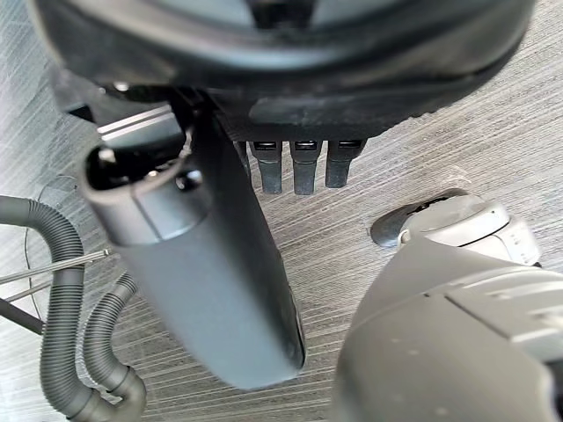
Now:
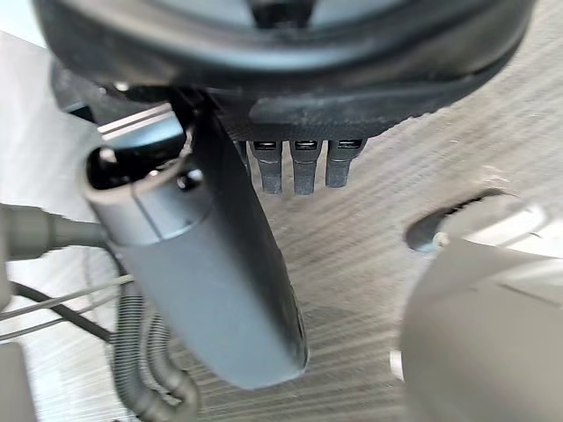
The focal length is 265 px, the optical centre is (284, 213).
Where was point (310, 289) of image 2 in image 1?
hidden
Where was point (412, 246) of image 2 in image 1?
[376, 241]
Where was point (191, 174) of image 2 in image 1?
on the gripper
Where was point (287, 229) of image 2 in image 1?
hidden
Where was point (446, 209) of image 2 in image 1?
[412, 207]
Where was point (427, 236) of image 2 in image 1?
[391, 232]
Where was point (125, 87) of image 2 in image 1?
on the gripper
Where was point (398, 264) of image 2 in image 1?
[362, 258]
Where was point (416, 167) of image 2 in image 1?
[387, 162]
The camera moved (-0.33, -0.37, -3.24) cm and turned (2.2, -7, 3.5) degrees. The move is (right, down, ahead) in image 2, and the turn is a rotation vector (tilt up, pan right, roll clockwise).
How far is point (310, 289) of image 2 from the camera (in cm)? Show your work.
Same point in image 1: hidden, so can't triangulate
Depth ≈ 72.1 cm
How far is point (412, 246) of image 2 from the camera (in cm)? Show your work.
Same point in image 1: (376, 241)
Lens distortion: small
Corrected for the turn = (376, 241) rotated by (-2.2, 7, -3.5) degrees = (417, 246)
Parallax in x = 417 - 412 = 5 px, too small to triangulate
Depth ≈ 59.1 cm
